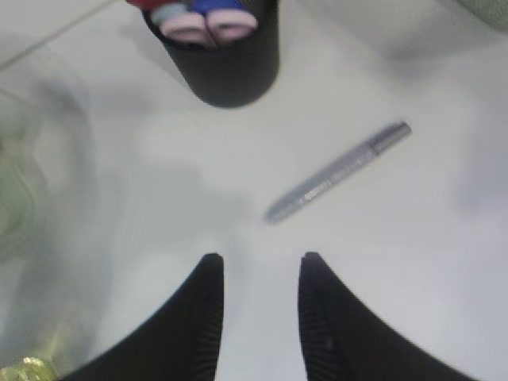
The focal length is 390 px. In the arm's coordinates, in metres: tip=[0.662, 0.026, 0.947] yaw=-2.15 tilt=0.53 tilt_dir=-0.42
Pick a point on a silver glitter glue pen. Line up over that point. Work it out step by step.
Silver glitter glue pen: at (340, 171)
Going straight down, the gripper lands at: (279, 254)
Offset right in the image ≈ 0.047 m
Offset up in the image ≈ 0.064 m
Image right, in the arm's axes = (cos(yaw), sin(yaw)) = (cos(-2.15), sin(-2.15)) = (-0.547, -0.837)
Image up, in the arm's axes = (-sin(yaw), cos(yaw)) = (0.837, -0.547)
Move = offset right × image right + offset up × image up = 0.047 × (-0.547, -0.837) + 0.064 × (0.837, -0.547) = (0.028, -0.074) m
Goal = tip + move = (0.662, 0.026) + (0.028, -0.074) = (0.690, -0.048) m
Distance to move = √(0.028² + (-0.074)²) = 0.079 m
Lined up before the move (within 0.02 m)? 0.079 ≥ 0.02, so no
